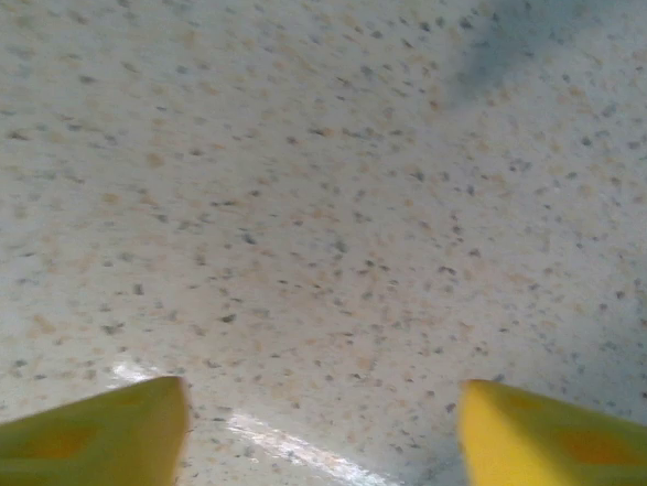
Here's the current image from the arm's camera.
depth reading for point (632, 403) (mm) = 149
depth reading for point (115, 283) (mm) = 129
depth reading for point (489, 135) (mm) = 133
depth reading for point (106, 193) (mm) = 126
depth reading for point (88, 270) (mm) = 128
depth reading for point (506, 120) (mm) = 133
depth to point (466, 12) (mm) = 128
